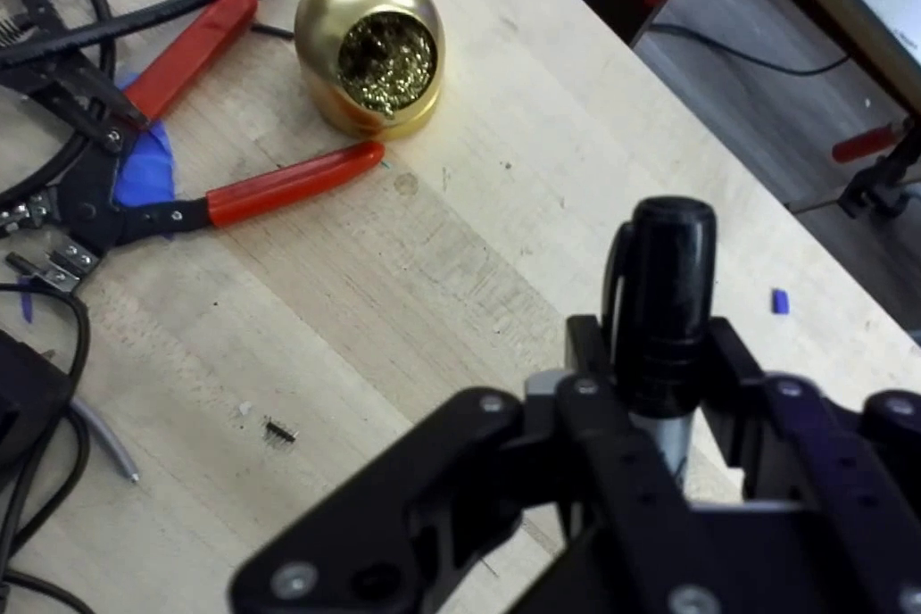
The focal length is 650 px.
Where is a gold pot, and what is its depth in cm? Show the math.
Pixel: (368, 23)
Edge pixels: (298, 55), (443, 55)
Span in pixels = 443 − 298 = 145 px
Actual span ≈ 6.2 cm
Depth = focal length × actual span ÷ span in pixels = 650 × 6.2 ÷ 145 = 27.8 cm
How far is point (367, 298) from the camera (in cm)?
33.1
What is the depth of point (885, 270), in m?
1.42
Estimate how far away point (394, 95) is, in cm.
29.7
